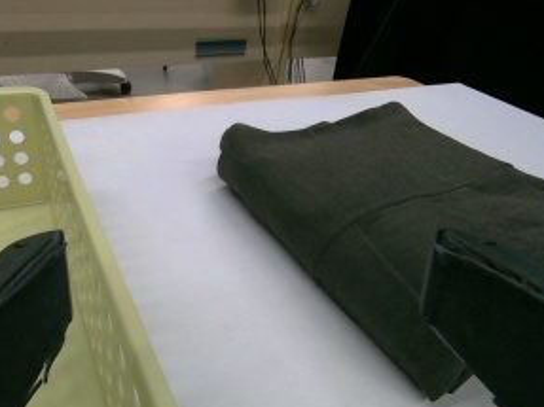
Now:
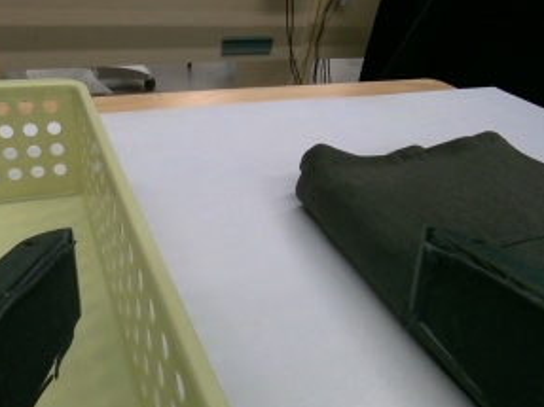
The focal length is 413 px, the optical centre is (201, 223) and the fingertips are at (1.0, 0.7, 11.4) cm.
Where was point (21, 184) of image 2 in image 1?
out of view
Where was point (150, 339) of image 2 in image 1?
[110, 351]
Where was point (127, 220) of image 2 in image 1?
[85, 229]
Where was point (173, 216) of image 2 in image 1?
[142, 222]
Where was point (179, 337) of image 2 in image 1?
[133, 349]
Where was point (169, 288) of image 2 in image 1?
[124, 298]
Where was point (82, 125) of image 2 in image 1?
[44, 133]
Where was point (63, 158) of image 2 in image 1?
[28, 167]
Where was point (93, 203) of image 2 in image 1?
[58, 212]
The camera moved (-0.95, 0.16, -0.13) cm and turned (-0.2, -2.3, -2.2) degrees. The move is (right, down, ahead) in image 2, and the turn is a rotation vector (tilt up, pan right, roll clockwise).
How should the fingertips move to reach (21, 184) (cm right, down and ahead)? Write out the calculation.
Same point in image 1: out of view, so can't triangulate
Estimated depth ≈ 28.9 cm
Right of the camera = (x - centre x) * depth / focal length = (21 - 201) * 28.9 / 413 = -12.6 cm
Down from the camera = (y - centre y) * depth / focal length = (184 - 223) * 28.9 / 413 = -2.7 cm
Offset = (right, down, depth) - fingertips = (-12.6, -2.7, 28.9) - (1.0, 0.7, 11.4) = (-13.6, -3.4, 17.5) cm
Between the fingers? no
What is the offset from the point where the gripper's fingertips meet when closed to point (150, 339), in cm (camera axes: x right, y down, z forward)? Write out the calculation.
Same point in image 1: (110, 351)
Lens distortion: small
With the camera's turn undone = (110, 351) rotated by (0.2, 2.3, 2.2) degrees = (123, 345)
Shift in x = 123 - 150 = -27 px
Pixels from centre = 123 - 201 = -78 px
Depth = (focal length * move right - pixels from centre * move ahead) / shift = (413 * (-0.95) - (-78) * (-0.13)) / (-27) = (-392.35 - 10.14) / (-27) = -402.49 / (-27) = 14.9 cm
Right of the camera = (x - centre x) * depth / focal length = (150 - 201) * 14.9 / 413 = -1.8 cm
Down from the camera = (y - centre y) * depth / focal length = (339 - 223) * 14.9 / 413 = 4.2 cm
Offset = (right, down, depth) - fingertips = (-1.8, 4.2, 14.9) - (1.0, 0.7, 11.4) = (-2.8, 3.5, 3.5) cm
Between the fingers? no
